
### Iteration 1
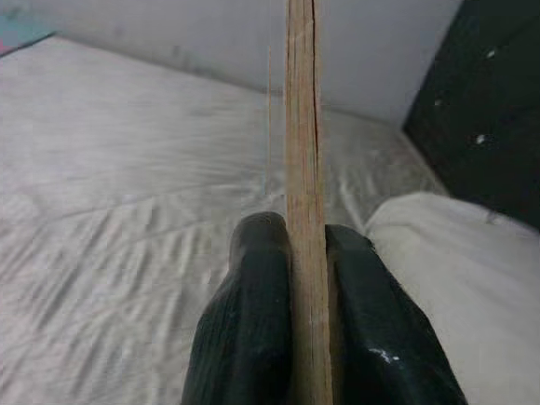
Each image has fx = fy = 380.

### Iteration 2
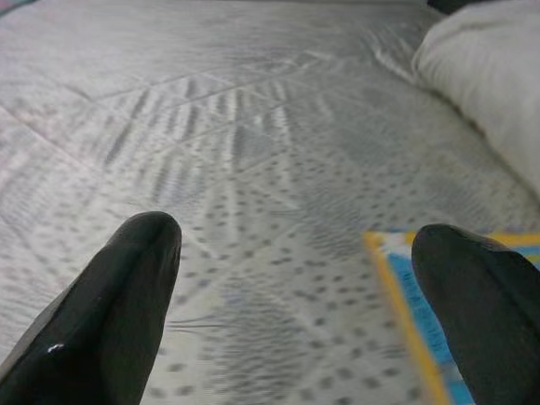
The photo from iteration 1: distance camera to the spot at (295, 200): 3 inches
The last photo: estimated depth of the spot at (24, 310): 11 inches

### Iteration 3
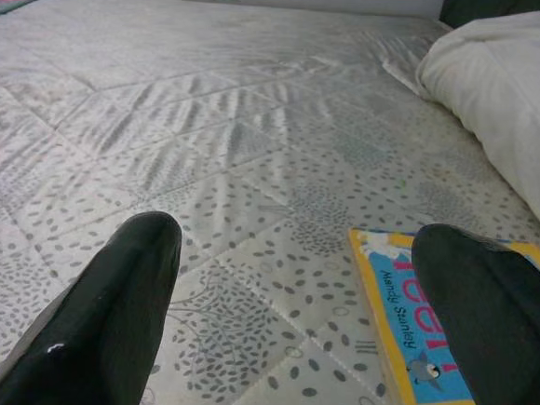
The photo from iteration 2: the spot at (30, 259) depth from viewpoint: 12 inches
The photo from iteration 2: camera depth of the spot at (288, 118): 21 inches
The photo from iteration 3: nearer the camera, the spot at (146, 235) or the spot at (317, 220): the spot at (146, 235)
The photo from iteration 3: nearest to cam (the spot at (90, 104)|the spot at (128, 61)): the spot at (90, 104)
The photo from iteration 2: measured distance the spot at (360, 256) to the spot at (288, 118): 11 inches
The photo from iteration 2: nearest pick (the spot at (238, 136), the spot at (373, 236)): the spot at (373, 236)
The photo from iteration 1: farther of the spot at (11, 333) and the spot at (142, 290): the spot at (142, 290)
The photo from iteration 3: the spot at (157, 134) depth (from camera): 19 inches
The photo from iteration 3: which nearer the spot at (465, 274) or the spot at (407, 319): the spot at (465, 274)
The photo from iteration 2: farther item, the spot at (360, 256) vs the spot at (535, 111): the spot at (535, 111)
